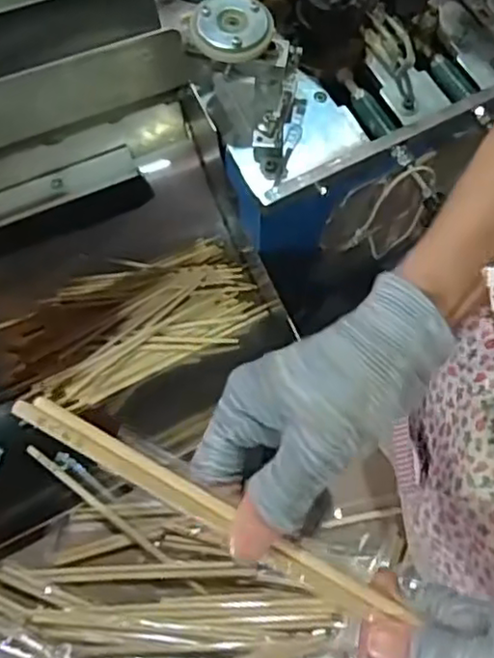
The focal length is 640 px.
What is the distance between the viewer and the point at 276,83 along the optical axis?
0.653m

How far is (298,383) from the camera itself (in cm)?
30.0

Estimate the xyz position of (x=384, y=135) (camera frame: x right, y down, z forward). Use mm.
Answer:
(147, -206, 647)

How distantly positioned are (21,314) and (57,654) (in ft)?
1.228

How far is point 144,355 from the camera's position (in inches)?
33.29

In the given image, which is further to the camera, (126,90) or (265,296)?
(265,296)

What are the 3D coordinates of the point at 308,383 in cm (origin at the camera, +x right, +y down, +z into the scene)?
(2.8, 2.0, 29.6)

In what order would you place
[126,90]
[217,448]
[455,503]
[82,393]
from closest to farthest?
[217,448], [455,503], [126,90], [82,393]

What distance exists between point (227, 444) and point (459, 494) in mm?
140

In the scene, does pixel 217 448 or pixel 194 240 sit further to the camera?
pixel 194 240

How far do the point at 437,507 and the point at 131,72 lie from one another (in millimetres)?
486

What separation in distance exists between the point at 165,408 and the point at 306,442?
2.019 ft

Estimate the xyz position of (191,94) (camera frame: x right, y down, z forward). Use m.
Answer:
(-0.061, -0.255, 0.663)

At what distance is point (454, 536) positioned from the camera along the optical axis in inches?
15.10

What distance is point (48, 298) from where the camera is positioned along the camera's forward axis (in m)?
0.868

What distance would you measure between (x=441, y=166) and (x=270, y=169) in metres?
0.276

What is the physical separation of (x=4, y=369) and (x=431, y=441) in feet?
2.025

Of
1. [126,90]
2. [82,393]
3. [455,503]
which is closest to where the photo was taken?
[455,503]

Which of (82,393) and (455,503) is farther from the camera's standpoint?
(82,393)

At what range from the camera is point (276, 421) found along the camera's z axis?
31.0 cm

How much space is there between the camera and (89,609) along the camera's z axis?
69.4cm

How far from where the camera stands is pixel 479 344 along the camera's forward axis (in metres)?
0.378

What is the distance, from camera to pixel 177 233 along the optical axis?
0.861 meters
